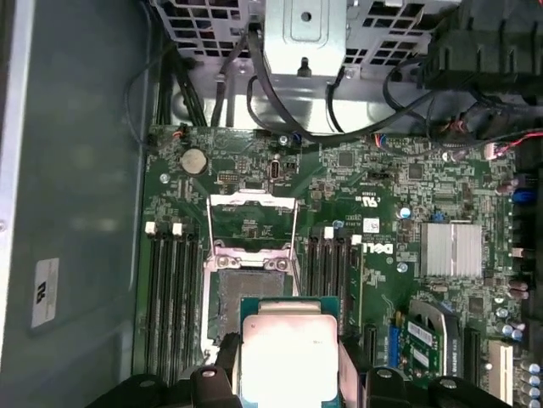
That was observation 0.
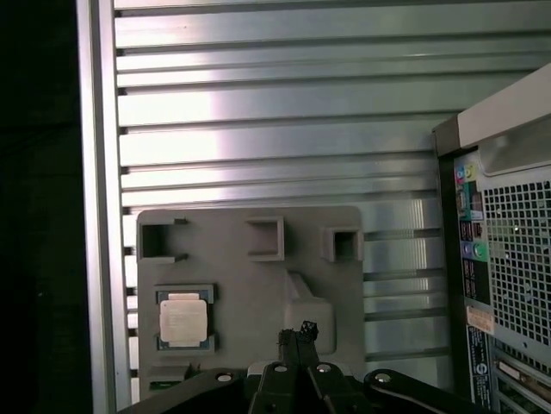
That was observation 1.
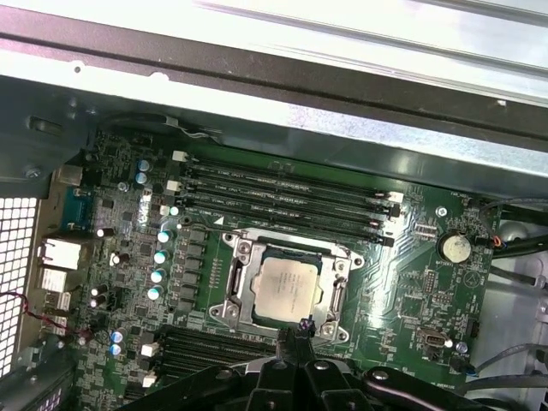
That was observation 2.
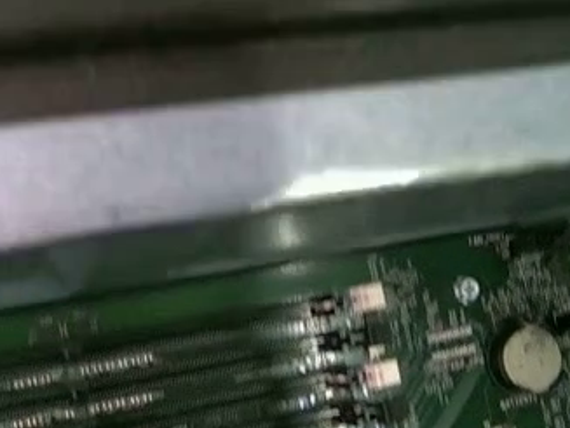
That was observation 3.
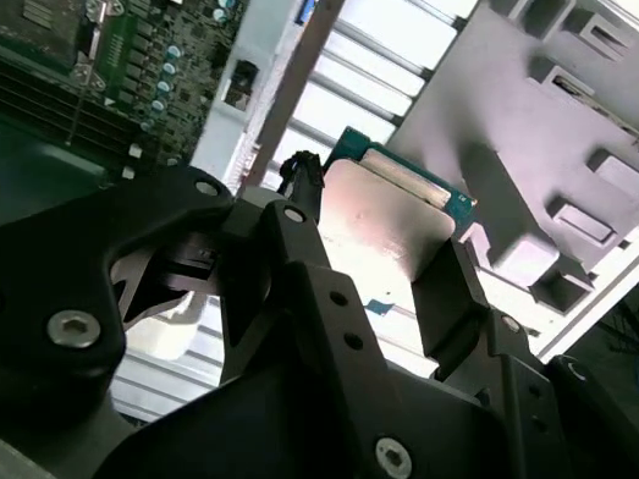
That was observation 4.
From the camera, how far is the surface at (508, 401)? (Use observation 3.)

The surface at (508, 401) sits about 21.2 centimetres away.

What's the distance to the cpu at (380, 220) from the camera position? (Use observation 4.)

Its depth is about 14.8 centimetres.

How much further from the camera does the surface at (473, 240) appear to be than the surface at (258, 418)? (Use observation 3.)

3.4 centimetres behind.

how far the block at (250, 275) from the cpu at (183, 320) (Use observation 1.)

Somewhere around 7.3 centimetres.

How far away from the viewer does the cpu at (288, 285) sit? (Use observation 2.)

Estimated at 23.8 centimetres.

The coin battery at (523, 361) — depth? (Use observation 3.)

Its depth is about 20.9 centimetres.

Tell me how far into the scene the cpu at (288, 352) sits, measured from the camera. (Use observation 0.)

Depth: 14.8 centimetres.

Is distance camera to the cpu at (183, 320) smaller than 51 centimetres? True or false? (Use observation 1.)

true

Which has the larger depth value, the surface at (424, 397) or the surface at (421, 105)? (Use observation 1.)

The surface at (421, 105) lies farther out.

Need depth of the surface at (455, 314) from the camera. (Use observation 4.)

Approximately 13.2 centimetres.

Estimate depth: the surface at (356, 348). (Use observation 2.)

24.8 centimetres or so.

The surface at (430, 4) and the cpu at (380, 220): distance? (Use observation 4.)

It comes to 24.5 centimetres.

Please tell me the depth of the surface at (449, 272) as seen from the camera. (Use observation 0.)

26.0 centimetres or so.

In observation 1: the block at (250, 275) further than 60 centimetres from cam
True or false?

false

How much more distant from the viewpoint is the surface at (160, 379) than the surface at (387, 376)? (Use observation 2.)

by 13.1 centimetres

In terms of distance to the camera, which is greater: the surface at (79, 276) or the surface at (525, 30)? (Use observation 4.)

I'd go with the surface at (525, 30).

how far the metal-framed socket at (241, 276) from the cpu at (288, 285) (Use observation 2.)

Around 3.4 centimetres.

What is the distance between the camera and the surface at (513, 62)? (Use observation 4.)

Approximately 33.8 centimetres.

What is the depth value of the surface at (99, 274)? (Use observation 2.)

It's about 24.7 centimetres away.

